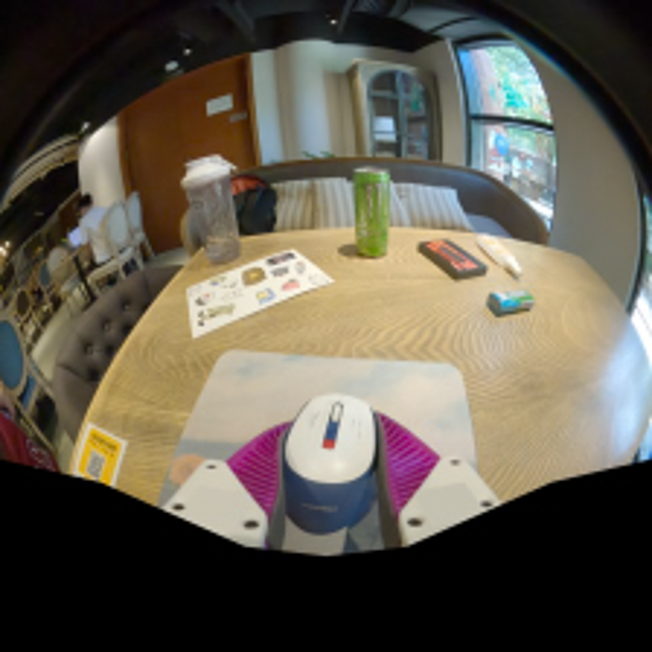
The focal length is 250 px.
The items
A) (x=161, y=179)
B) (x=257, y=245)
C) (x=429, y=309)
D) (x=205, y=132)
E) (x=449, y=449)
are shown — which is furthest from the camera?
(x=161, y=179)

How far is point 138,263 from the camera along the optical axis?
2.307 m

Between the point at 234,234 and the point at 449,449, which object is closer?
the point at 449,449

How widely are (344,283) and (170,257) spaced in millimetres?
3182

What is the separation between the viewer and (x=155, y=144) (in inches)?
76.68

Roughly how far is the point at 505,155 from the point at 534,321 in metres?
2.066

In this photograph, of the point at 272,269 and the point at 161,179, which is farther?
the point at 161,179

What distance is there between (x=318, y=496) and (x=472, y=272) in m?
0.392

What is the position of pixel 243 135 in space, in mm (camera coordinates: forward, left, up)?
(2173, 955, 2176)

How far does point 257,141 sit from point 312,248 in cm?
264.9

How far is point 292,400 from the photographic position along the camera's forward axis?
225mm

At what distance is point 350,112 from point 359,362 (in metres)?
2.923

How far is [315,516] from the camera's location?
0.370ft

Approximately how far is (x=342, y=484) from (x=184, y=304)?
0.376m

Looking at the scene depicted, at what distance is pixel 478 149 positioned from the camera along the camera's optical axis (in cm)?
152.6

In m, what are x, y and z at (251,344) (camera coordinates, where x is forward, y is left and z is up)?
(0.286, 0.086, -0.022)

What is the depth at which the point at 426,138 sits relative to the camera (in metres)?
2.009

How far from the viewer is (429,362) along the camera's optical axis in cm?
24.4

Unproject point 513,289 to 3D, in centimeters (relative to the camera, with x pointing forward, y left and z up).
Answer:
(33.2, -30.8, 5.9)

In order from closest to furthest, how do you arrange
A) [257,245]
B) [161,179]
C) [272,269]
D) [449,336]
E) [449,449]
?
1. [449,449]
2. [449,336]
3. [272,269]
4. [257,245]
5. [161,179]

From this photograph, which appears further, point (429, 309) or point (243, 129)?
point (243, 129)

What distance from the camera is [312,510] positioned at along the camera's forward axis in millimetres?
110

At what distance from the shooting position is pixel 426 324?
0.289 m
